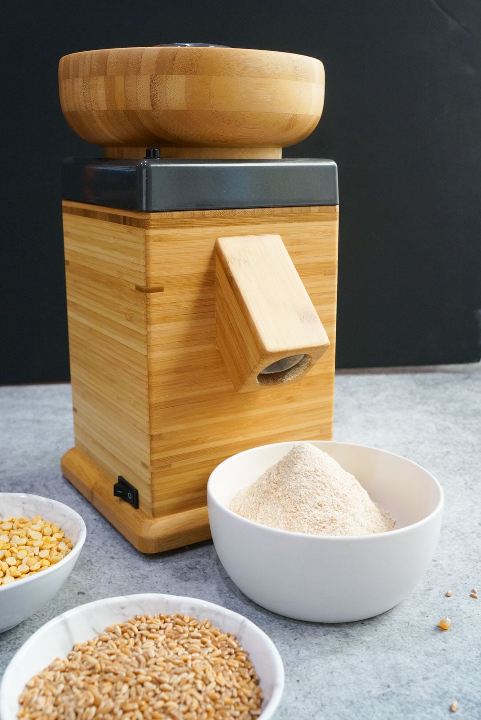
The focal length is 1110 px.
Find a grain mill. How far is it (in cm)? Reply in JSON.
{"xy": [192, 274], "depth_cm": 78.8}
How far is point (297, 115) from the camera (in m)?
0.81
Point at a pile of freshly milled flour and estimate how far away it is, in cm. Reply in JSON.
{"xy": [311, 497], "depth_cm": 74.4}
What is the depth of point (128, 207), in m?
0.78
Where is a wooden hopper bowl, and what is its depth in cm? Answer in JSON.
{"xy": [192, 100], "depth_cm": 77.5}
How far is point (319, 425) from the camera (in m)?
0.89
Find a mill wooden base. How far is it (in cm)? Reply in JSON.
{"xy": [180, 359], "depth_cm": 80.0}
